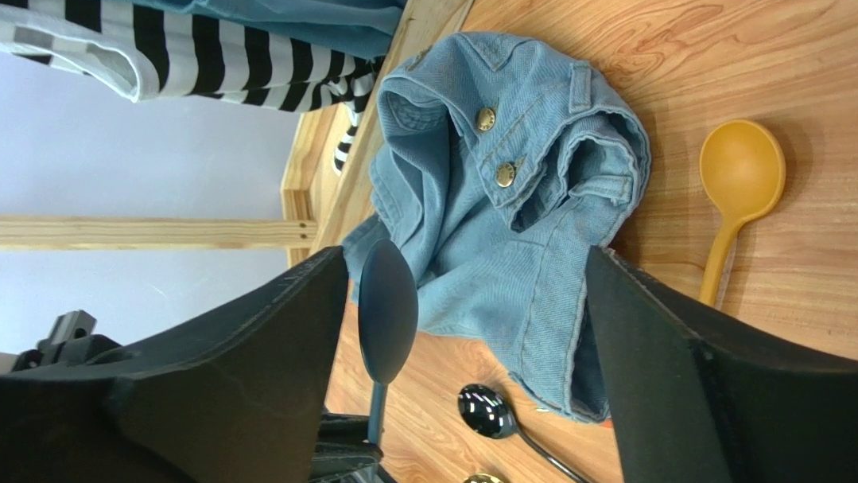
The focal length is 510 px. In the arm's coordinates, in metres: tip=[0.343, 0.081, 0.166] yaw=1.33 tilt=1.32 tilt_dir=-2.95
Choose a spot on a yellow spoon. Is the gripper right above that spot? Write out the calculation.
Yellow spoon: pixel (739, 156)
Going straight down, the gripper lands at: (759, 267)
Gap right in the picture ≈ 0.006 m (as if seen from straight overhead; perspective puts the point's pixel left of the landing spot)
Gap up in the picture ≈ 0.048 m
Picture right, in the arm's axes = (cos(yaw), sin(yaw)) = (cos(1.33), sin(1.33)) = (0.238, 0.971)
Picture up, in the arm's axes = (-sin(yaw), cos(yaw)) = (-0.971, 0.238)
Move = gap right × picture right + gap up × picture up = 0.006 × (0.238, 0.971) + 0.048 × (-0.971, 0.238) = (-0.045, 0.017) m
Target = tip + move = (0.343, 0.081) + (-0.045, 0.017) = (0.298, 0.098) m
Distance to move = √((-0.045)² + 0.017²) = 0.048 m
Lined up (within 0.02 m)? 0.048 ≥ 0.02, so no
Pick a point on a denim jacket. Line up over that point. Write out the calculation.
Denim jacket: pixel (510, 168)
Going straight down, the gripper lands at: (759, 267)
Gap right in the picture ≈ -0.137 m
Gap up in the picture ≈ 0.070 m
Picture right, in the arm's axes = (cos(yaw), sin(yaw)) = (cos(1.33), sin(1.33)) = (0.238, 0.971)
Picture up, in the arm's axes = (-sin(yaw), cos(yaw)) = (-0.971, 0.238)
Move = gap right × picture right + gap up × picture up = -0.137 × (0.238, 0.971) + 0.070 × (-0.971, 0.238) = (-0.101, -0.116) m
Target = tip + move = (0.343, 0.081) + (-0.101, -0.116) = (0.242, -0.035) m
Distance to move = √((-0.101)² + (-0.116)²) = 0.154 m
Lined up already (within 0.02 m)? 0.154 ≥ 0.02, so no
